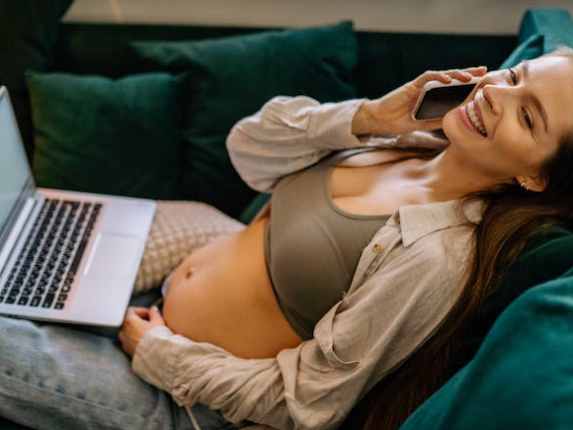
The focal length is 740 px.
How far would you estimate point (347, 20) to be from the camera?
1865mm

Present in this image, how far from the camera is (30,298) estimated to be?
4.55 ft

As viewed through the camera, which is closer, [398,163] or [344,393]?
[344,393]

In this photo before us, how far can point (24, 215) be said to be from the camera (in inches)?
61.7

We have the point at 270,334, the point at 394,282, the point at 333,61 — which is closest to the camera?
the point at 394,282

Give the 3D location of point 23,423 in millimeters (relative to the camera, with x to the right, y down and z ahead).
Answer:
(-431, 342, 1241)

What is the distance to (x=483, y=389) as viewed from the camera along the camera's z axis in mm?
751

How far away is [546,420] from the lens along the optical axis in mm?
673

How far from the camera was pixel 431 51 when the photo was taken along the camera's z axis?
181cm

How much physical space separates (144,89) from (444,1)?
790mm

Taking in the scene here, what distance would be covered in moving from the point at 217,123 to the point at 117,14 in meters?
0.51

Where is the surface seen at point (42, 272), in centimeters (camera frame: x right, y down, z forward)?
(-46, 11, 145)

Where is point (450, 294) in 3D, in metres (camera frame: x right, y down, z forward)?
(0.25, 0.12, 1.10)

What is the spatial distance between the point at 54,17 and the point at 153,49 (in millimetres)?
277

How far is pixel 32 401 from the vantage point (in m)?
1.22

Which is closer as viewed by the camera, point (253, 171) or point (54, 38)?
point (253, 171)

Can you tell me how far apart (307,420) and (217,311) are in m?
0.30

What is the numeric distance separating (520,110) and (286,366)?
54 cm

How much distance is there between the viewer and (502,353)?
0.77m

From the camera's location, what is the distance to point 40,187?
1721 millimetres

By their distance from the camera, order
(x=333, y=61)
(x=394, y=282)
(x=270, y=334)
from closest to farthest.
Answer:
1. (x=394, y=282)
2. (x=270, y=334)
3. (x=333, y=61)

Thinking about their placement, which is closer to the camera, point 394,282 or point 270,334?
point 394,282

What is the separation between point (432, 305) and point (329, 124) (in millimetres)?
445
